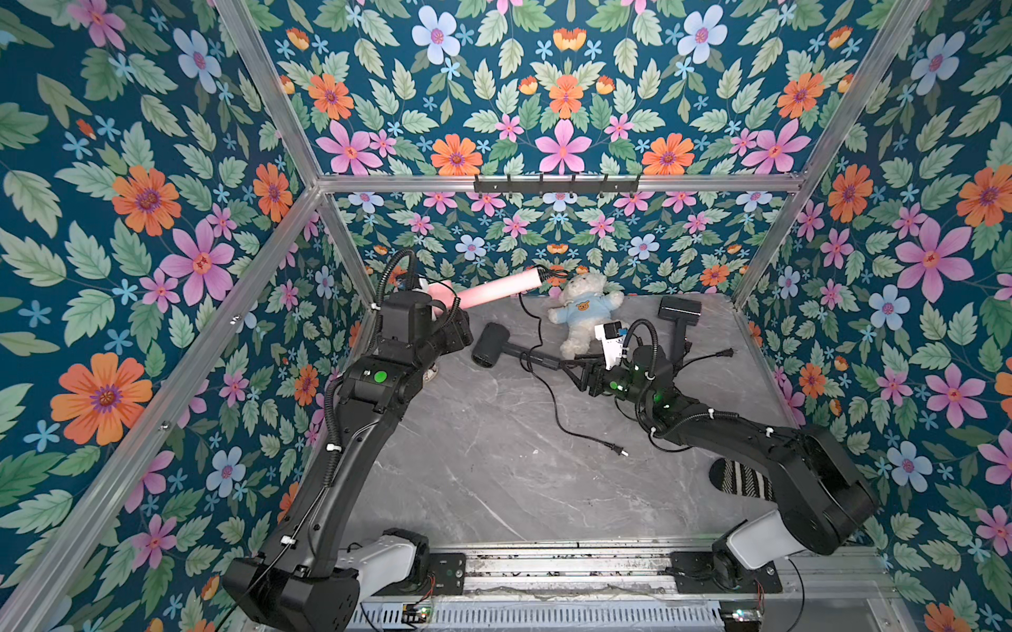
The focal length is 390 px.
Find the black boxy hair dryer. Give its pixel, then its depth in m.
(684, 311), 1.122 m
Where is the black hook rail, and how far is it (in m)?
(541, 186), 0.942 m
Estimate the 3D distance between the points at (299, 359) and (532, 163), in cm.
73.1
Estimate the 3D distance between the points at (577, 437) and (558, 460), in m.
0.071
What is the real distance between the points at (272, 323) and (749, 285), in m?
1.288
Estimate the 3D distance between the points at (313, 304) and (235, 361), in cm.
27.8
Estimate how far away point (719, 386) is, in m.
1.029
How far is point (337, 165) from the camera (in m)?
0.926
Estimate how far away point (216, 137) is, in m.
0.682
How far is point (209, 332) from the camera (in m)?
0.641
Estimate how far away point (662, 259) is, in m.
1.163
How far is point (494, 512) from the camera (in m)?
0.832
